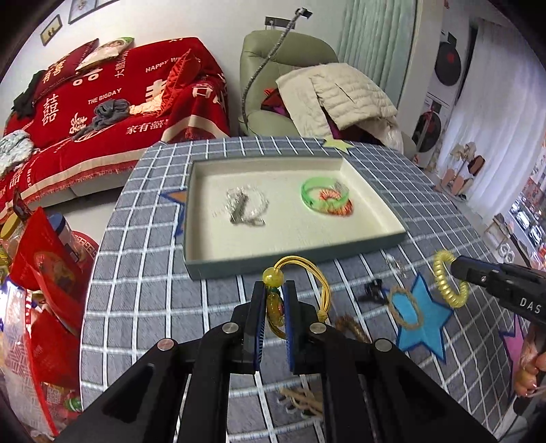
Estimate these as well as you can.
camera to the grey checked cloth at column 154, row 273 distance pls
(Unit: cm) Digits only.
21.2
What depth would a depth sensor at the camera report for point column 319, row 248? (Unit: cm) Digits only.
22.1
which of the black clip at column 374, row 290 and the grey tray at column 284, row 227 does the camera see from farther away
grey tray
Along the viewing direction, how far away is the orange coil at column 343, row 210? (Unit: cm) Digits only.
30.5
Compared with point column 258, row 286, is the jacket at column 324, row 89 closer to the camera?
no
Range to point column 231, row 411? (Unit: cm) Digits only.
12.8
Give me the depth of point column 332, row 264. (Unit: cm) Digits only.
24.8
